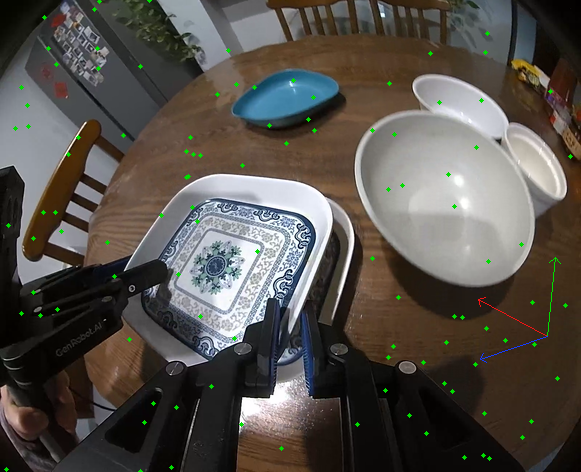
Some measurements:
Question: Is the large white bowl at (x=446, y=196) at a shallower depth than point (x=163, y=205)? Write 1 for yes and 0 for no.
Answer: 1

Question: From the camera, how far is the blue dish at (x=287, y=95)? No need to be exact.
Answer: around 27 cm

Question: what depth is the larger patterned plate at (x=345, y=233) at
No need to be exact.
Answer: around 16 cm

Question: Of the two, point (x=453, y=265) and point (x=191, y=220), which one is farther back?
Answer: point (x=191, y=220)

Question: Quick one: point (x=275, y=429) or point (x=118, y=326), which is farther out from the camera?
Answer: point (x=275, y=429)

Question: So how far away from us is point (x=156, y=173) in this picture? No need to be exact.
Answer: around 29 cm

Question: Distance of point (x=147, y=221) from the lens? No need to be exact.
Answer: around 26 cm

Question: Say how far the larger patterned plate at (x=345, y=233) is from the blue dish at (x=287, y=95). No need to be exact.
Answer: around 24 cm

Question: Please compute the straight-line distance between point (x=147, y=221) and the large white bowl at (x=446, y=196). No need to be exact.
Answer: around 34 cm

